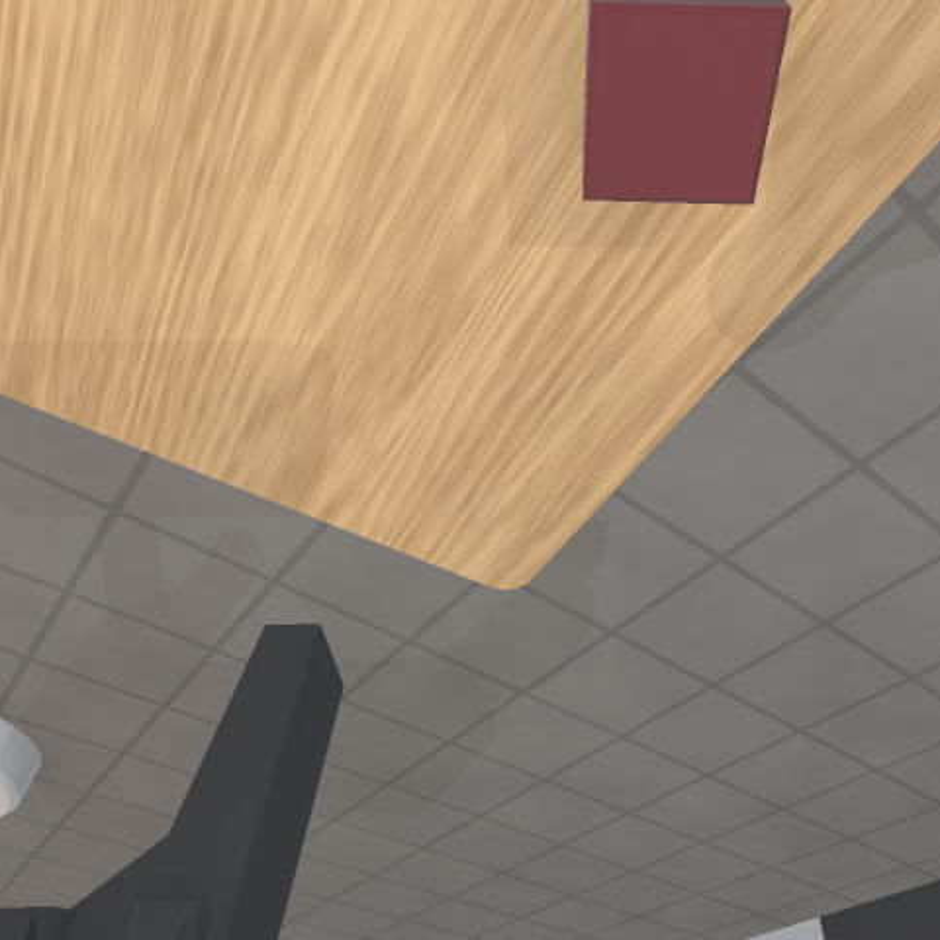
Query: In which lateral direction, left or right, does the spot at (788, 8) sit relative to the gripper?
Result: Right
Query: Where's the spot at (657, 465) relative to the claw, left or right?
Result: Right
Query: how far left-right is the block @ (680, 98) relative to the hand
Result: Right by 0.007 m
Query: What lateral offset do the fingertips have to make up to be aligned with the spot at (752, 486)?
Result: Right by 0.045 m
Query: How much does the wrist need to advance for the fingertips to be even with the block @ (680, 98)?
Result: 0.070 m
